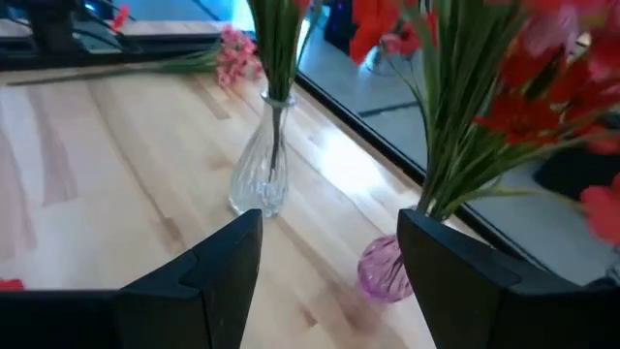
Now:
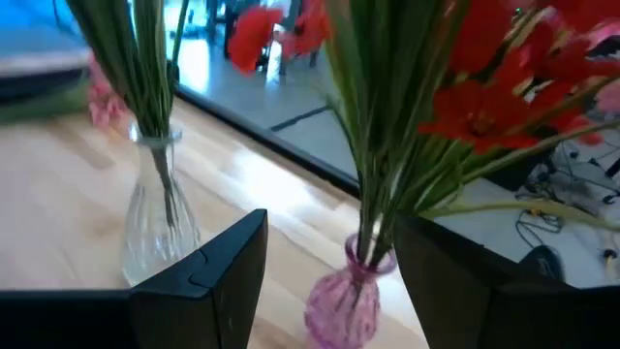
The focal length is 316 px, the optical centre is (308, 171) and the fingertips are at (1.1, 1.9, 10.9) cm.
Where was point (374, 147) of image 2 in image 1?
[439, 128]
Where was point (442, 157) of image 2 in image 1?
[493, 147]
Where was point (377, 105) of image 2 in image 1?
[445, 98]
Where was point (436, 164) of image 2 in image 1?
[487, 151]
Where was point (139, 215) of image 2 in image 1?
[252, 158]
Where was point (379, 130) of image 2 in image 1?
[444, 116]
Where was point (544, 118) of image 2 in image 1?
[570, 126]
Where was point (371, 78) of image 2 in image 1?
[445, 80]
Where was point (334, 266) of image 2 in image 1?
[387, 233]
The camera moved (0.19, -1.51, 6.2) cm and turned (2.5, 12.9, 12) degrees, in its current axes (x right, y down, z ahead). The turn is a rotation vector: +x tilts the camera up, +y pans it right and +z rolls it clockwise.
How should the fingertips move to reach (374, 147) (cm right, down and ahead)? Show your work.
Same point in image 1: (439, 128)
Lens distortion: small, but the parallax is too slight for a reliable depth
Depth by eye ~ 12.3 cm
Right of the camera = (x - centre x) * depth / focal length = (374 - 308) * 12.3 / 316 = 2.6 cm
Down from the camera = (y - centre y) * depth / focal length = (147 - 171) * 12.3 / 316 = -0.9 cm
From the fingertips = (right, down, depth) - fingertips = (2.6, -0.9, 12.3) - (1.1, 1.9, 10.9) = (1.5, -2.8, 1.4) cm
Between the fingers? no
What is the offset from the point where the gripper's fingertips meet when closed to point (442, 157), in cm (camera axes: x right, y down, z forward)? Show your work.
Same point in image 1: (493, 147)
Lens distortion: small
With the camera's turn undone = (493, 147) rotated by (-2.5, -12.9, -12) degrees = (401, 135)
Parallax in x = 401 - 442 = -41 px
Pixels from centre = 401 - 308 = 93 px
Depth = (focal length * move right - pixels from centre * move ahead) / parallax = (316 * 0.19 - 93 * 6.2) / (-41) = (60.04 - 576.6) / (-41) = -516.56 / (-41) = 12.6 cm
Right of the camera = (x - centre x) * depth / focal length = (442 - 308) * 12.6 / 316 = 5.3 cm
Down from the camera = (y - centre y) * depth / focal length = (157 - 171) * 12.6 / 316 = -0.6 cm
From the fingertips = (right, down, depth) - fingertips = (5.3, -0.6, 12.6) - (1.1, 1.9, 10.9) = (4.2, -2.5, 1.7) cm
Between the fingers? no
